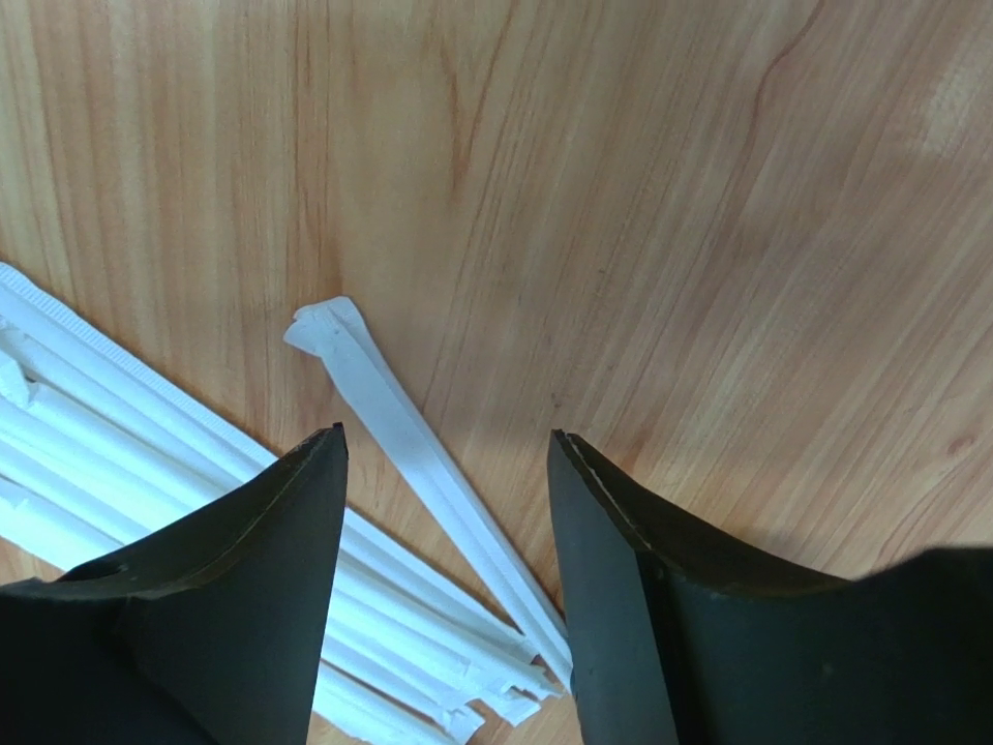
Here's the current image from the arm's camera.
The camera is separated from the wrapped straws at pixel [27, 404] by 0.16m.
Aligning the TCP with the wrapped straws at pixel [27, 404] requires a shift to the left.
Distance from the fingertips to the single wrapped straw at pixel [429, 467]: 0.04m.
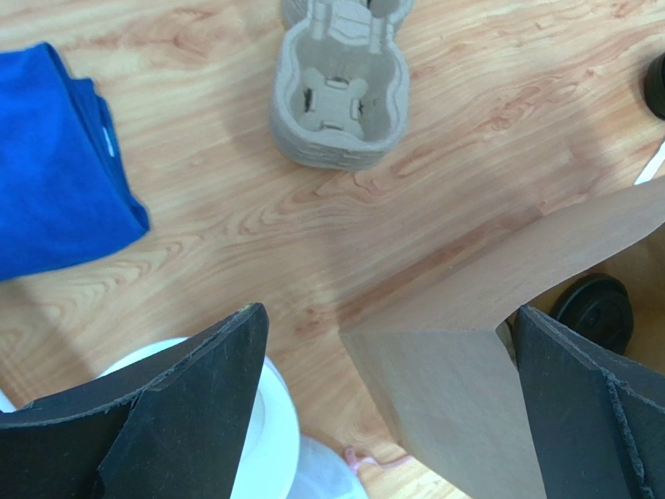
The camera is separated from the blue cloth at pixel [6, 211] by 0.34m.
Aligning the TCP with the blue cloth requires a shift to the left.
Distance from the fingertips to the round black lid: 0.28m.
